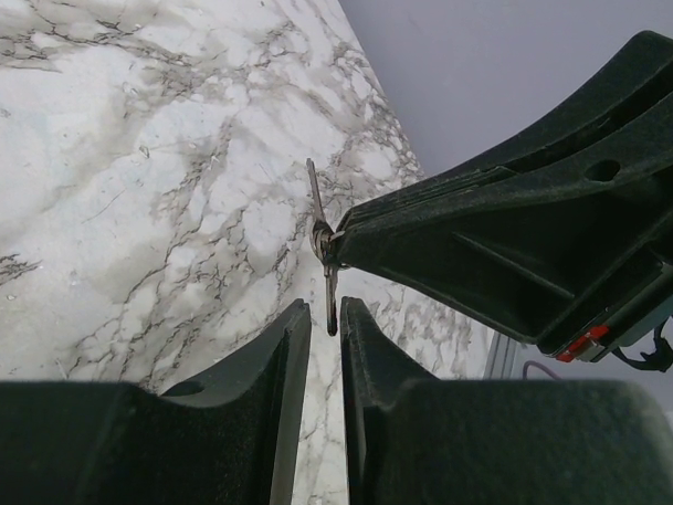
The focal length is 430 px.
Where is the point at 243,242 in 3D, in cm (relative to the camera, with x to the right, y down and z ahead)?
(-6.9, -0.7, 32.6)

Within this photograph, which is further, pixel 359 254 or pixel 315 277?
pixel 315 277

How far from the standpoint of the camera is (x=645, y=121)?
4.85 inches

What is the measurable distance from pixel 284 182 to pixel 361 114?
229 mm

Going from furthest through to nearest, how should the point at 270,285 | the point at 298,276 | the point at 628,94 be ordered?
the point at 298,276 > the point at 270,285 > the point at 628,94

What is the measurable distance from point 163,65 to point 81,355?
21.6cm

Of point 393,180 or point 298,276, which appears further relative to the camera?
point 393,180

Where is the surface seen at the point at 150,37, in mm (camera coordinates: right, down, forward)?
(-137, -159, 320)

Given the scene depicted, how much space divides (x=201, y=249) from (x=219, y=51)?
0.631 feet

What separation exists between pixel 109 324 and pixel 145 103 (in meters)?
0.155

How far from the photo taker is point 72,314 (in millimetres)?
218

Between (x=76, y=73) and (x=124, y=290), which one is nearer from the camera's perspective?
(x=124, y=290)

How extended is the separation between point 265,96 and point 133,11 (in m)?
0.128

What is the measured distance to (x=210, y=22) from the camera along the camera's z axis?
1.250 feet

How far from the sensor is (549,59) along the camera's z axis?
57.7 cm

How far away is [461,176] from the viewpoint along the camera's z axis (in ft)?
0.464

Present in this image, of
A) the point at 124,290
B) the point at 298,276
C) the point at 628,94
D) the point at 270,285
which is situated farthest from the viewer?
the point at 298,276

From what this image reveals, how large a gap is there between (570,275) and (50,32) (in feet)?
1.006

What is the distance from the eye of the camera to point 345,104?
1.764 ft

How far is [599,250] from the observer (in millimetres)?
137

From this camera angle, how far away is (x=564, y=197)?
0.124 m

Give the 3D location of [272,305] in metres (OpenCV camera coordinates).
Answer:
(-0.048, 0.040, 0.328)

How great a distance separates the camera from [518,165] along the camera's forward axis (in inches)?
5.50
